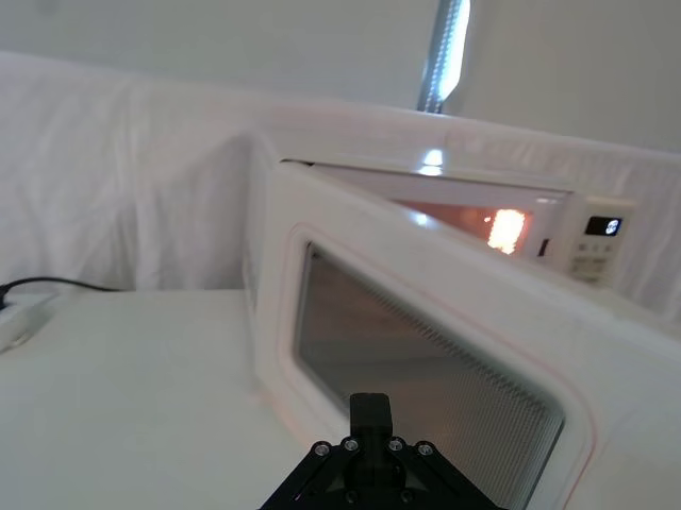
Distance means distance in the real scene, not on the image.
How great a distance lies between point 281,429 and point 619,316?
0.325 meters

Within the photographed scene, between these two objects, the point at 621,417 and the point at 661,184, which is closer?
the point at 621,417

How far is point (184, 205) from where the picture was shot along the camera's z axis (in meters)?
0.656

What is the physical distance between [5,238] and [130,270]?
0.167 m

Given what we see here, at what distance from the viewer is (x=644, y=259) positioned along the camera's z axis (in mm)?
1130

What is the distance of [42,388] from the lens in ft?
1.377

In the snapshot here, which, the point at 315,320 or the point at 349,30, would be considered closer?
the point at 315,320

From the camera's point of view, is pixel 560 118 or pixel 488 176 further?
pixel 560 118

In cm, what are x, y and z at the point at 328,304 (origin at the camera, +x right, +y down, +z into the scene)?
(-1.3, 4.2, 35.8)

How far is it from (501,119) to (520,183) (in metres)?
0.673

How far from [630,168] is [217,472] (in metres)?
1.071

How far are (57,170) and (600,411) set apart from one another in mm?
677

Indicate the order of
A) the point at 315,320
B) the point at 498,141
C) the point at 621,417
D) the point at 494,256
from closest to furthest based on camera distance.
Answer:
the point at 621,417 < the point at 494,256 < the point at 315,320 < the point at 498,141

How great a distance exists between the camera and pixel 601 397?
0.642ft

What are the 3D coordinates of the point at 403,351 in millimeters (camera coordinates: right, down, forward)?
(42, 68, 298)

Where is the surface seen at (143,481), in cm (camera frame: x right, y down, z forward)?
(-16.5, 18.7, 34.3)

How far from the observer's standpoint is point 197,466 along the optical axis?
362 mm

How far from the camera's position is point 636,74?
1.124m

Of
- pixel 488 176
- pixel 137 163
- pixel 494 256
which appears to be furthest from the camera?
pixel 137 163

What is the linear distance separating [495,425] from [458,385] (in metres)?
0.031

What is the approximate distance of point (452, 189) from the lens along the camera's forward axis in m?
0.430

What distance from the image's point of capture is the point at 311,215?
1.143ft

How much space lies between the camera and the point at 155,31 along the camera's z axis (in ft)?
2.491
